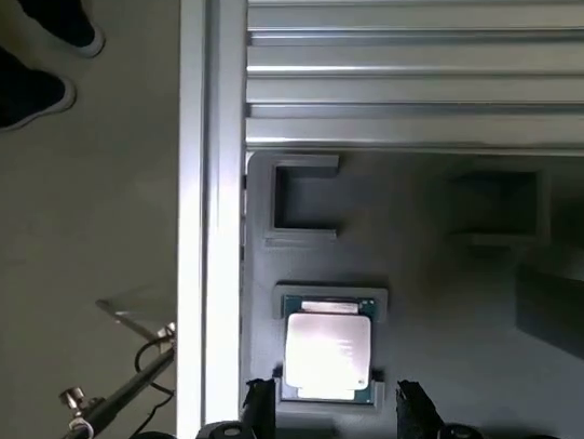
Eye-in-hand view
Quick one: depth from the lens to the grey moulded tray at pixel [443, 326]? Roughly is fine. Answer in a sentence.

Seen from the camera, the grey moulded tray at pixel [443, 326] lies at a depth of 0.22 metres.

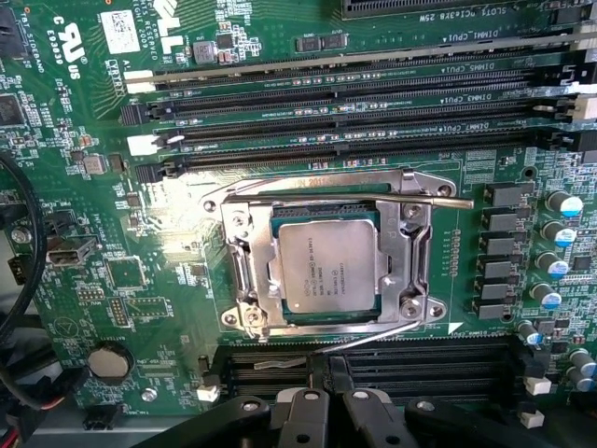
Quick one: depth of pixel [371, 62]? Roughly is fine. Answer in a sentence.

Seen from the camera, pixel [371, 62] lies at a depth of 0.13 metres.

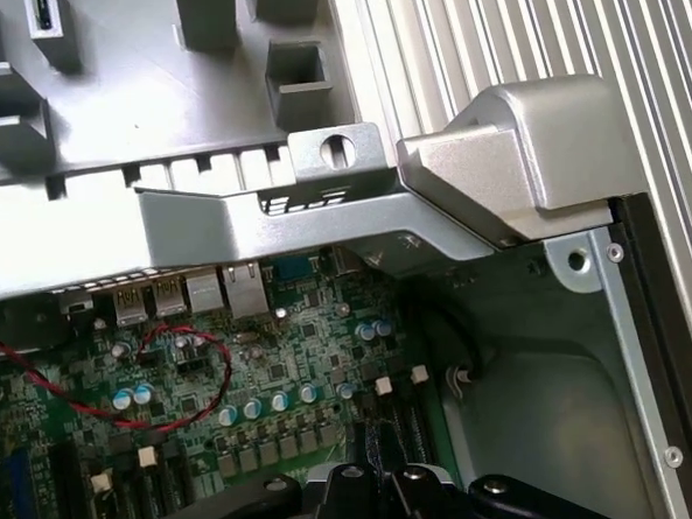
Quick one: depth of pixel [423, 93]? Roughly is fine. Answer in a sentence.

Seen from the camera, pixel [423, 93] lies at a depth of 0.29 metres.

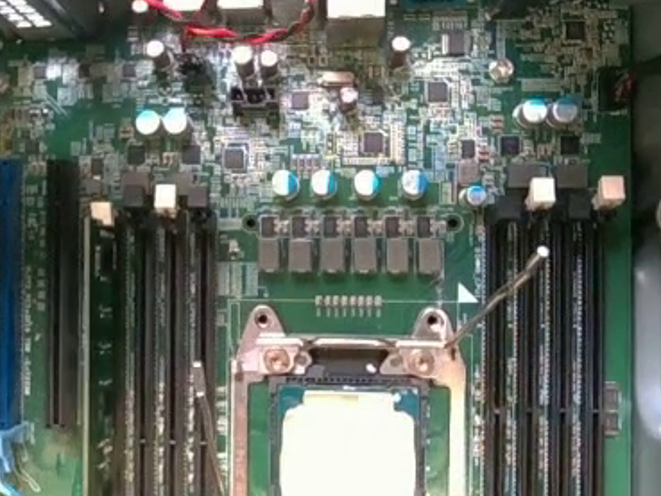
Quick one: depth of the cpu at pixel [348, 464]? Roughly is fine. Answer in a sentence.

Seen from the camera, the cpu at pixel [348, 464] lies at a depth of 0.22 metres.

